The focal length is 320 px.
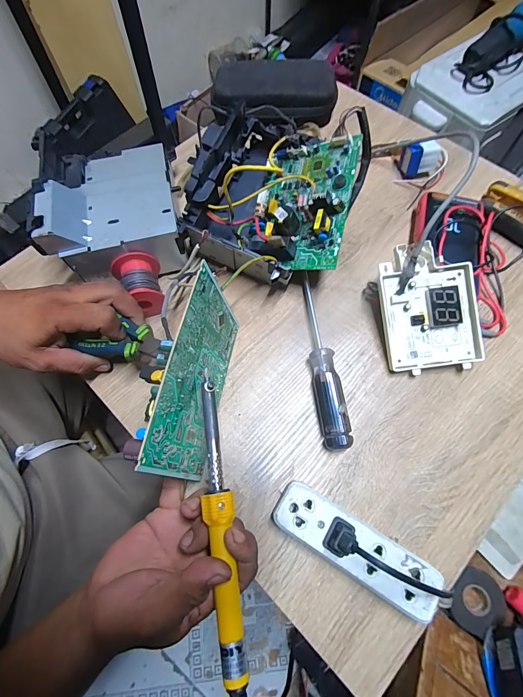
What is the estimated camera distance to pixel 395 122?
507 millimetres

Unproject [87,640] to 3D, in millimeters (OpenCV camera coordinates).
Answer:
(-128, 215, 233)

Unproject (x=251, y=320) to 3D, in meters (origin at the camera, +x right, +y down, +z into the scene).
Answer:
(-0.013, -0.032, 0.383)

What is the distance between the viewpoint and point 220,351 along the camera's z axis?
1.088ft

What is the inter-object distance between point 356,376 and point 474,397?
0.124 meters

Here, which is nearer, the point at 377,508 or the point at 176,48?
the point at 377,508

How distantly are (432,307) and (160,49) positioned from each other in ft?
5.545

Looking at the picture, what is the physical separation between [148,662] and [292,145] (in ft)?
3.959

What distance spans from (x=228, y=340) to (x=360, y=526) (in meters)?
0.216

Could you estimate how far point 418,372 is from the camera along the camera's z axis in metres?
0.347

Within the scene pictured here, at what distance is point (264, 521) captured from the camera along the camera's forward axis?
0.305 meters

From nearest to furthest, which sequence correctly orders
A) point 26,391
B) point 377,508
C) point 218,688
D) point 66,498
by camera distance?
point 377,508, point 66,498, point 26,391, point 218,688

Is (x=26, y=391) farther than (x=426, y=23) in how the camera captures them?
No

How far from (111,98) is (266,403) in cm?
118.7

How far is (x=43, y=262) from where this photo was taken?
1.348ft

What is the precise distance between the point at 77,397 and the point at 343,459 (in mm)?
464

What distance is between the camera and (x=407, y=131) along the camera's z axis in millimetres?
504

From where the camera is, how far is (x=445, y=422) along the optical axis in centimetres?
34.0

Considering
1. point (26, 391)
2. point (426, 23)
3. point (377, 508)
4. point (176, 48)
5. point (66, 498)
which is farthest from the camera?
point (176, 48)

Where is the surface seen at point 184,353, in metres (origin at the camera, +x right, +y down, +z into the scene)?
(-0.063, 0.004, 0.261)

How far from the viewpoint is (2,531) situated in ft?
1.080

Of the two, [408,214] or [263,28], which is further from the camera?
[263,28]

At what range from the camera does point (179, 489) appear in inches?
11.50
